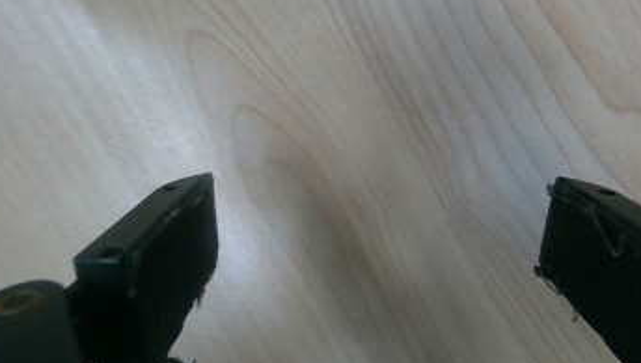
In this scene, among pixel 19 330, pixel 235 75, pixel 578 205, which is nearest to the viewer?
pixel 19 330

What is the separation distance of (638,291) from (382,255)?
0.087 meters

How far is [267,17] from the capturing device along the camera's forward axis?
140mm

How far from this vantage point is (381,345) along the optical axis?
0.151 m

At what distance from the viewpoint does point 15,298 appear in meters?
0.064

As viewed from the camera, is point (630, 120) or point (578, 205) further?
point (630, 120)

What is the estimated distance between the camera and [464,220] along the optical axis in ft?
0.484

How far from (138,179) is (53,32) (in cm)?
5.6

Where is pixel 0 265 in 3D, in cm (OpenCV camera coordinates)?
(-11.1, 2.9, 14.5)

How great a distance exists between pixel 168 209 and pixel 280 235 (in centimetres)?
7.0

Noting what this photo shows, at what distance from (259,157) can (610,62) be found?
0.133 meters

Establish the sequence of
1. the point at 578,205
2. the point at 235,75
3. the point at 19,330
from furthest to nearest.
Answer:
the point at 235,75 > the point at 578,205 > the point at 19,330

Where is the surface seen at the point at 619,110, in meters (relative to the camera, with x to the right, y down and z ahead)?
(0.112, -0.026, 0.145)

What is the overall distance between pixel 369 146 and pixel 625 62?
0.329 feet

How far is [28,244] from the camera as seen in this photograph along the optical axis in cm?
14.5

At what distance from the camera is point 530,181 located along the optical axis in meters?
0.147

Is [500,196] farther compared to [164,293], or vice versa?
[500,196]

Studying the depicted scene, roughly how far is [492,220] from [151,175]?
124 mm

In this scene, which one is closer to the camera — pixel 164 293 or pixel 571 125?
pixel 164 293

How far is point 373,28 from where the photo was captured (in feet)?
0.461

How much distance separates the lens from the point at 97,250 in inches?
2.61

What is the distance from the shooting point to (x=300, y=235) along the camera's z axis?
0.147 meters

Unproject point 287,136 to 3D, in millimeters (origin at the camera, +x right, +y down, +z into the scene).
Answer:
(-11, -16, 143)
